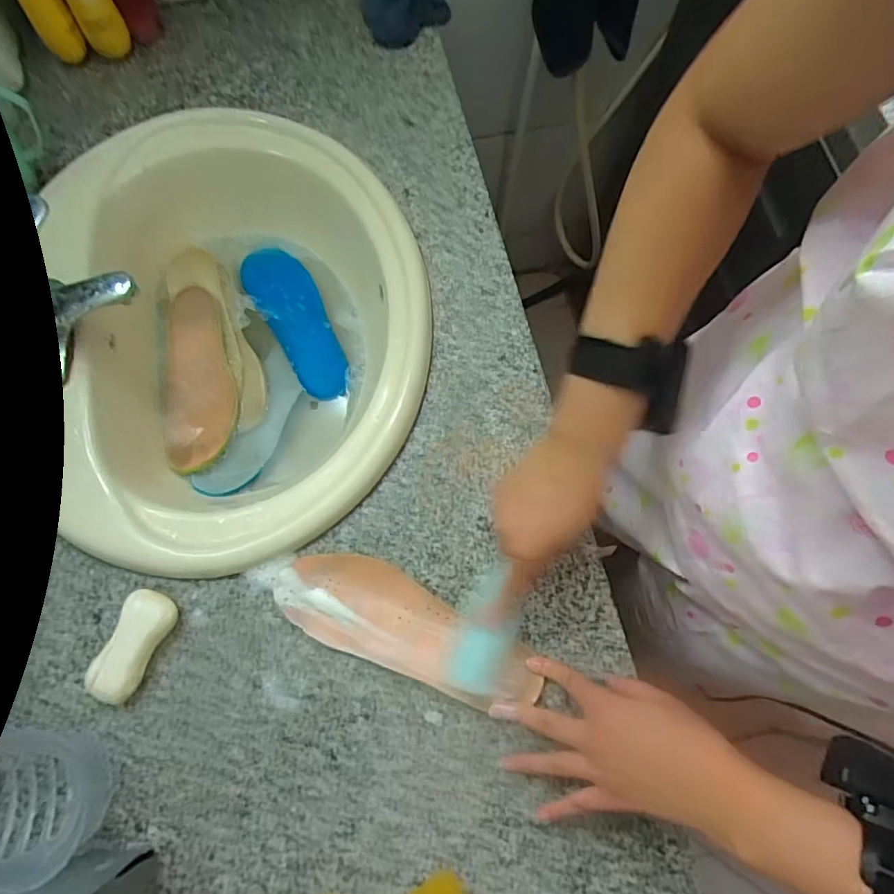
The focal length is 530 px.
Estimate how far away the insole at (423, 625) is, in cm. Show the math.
Edge pixels: (278, 572), (542, 681)
Physical size ≈ 24.5 cm
Size in pixels = √((542 − 278)² + (681 − 572)²) = 286 px
Distance = focal length × physical size / size in pixels = 530 × 24.5 / 286 = 45.4 cm
